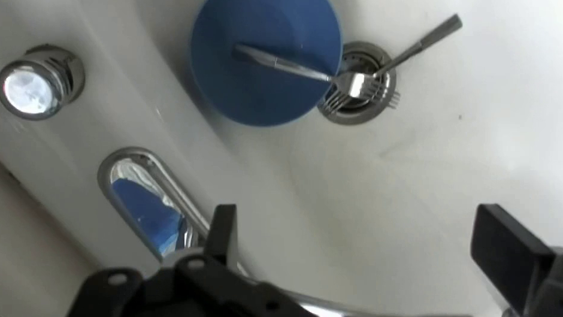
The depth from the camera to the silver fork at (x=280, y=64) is 539 mm.
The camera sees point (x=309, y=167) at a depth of 623 mm.
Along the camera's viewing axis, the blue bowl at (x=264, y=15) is 527 mm out.
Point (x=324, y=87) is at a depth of 525 mm.
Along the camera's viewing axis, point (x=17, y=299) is 326 mm out.
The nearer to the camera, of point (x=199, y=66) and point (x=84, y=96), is point (x=84, y=96).
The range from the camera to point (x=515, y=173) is 634 mm.
